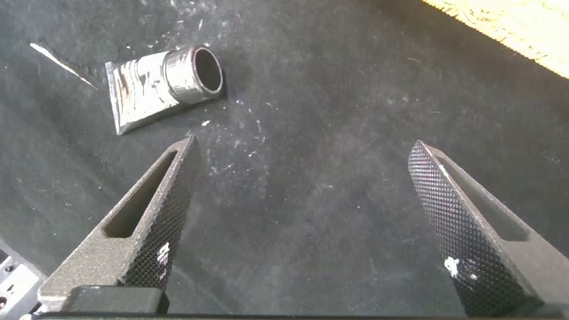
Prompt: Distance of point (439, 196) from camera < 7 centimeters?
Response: no

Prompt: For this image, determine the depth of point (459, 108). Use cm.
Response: It's about 23.6 centimeters away.

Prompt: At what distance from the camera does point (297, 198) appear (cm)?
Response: That's 27.0 centimeters.

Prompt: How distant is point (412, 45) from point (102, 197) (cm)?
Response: 34.0 centimeters or so.

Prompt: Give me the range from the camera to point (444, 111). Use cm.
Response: That's 23.8 centimeters.

